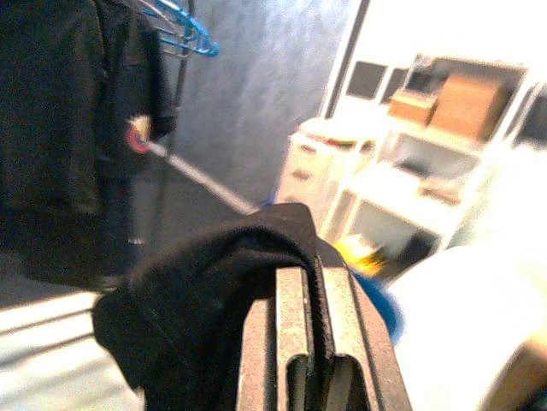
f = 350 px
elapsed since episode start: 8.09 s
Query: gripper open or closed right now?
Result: Closed on dark fabric
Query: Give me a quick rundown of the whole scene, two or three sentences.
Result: The wrist view is tilted and blurry, with dark fabric at the gripper in the foreground. Dark clothes hang on a rack at the left in front of a grey wall. On the right there's a bright, overexposed area with white shelving holding boxes and other items.
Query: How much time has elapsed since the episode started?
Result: 8.09 s have elapsed since the episode started.
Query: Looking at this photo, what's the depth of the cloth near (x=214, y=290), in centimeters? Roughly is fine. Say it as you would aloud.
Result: nine centimetres
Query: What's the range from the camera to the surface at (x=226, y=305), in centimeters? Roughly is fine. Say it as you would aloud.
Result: nine centimetres
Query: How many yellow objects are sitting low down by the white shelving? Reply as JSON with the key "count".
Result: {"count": 1}
